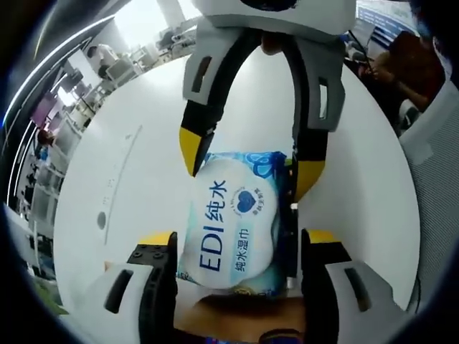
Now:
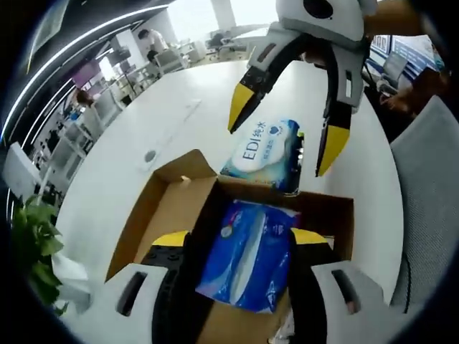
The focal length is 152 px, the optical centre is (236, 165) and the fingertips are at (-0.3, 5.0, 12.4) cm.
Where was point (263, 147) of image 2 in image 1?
[232, 246]
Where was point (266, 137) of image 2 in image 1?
[233, 220]
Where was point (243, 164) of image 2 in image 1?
[204, 280]
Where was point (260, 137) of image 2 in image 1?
[222, 221]
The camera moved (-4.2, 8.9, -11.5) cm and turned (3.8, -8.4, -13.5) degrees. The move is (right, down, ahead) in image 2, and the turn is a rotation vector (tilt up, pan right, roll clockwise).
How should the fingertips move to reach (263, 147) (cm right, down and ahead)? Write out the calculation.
Match in image 1: (232, 246)
Lens distortion: small
Corrected for the turn = (232, 246) rotated by (-3.8, 8.4, 13.5) degrees = (234, 258)
Shift in y = 258 - 147 = 111 px
Pixels from centre = 258 - 165 = 93 px
Depth = (focal length · move down - pixels from centre · move ahead) / shift = (152 · 8.9 - 93 · (-11.5)) / 111 = (1352.8 - (-1069.5)) / 111 = 2422.3 / 111 = 21.8 cm
Right of the camera = (x - centre x) · depth / focal length = (263 - 236) · 21.8 / 152 = 3.9 cm
Down from the camera = (y - centre y) · depth / focal length = (147 - 165) · 21.8 / 152 = -2.6 cm
Offset = (right, down, depth) - fingertips = (3.9, -2.6, 21.8) - (-0.3, 5.0, 12.4) = (4.2, -7.6, 9.4) cm
Between the fingers? no
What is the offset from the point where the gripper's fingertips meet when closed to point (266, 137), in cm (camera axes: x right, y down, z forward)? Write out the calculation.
Match in image 1: (233, 220)
Lens distortion: small
Corrected for the turn = (233, 220) rotated by (-3.8, 8.4, 13.5) degrees = (241, 232)
Shift in y = 232 - 137 = 95 px
Pixels from centre = 232 - 165 = 67 px
Depth = (focal length · move down - pixels from centre · move ahead) / shift = (152 · 8.9 - 67 · (-11.5)) / 95 = (1352.8 - (-770.5)) / 95 = 2123.3 / 95 = 22.4 cm
Right of the camera ≈ 4.6 cm
Down from the camera ≈ -4.3 cm
Offset = (right, down, depth) - fingertips = (4.6, -4.3, 22.4) - (-0.3, 5.0, 12.4) = (4.9, -9.3, 10.0) cm
Between the fingers? no
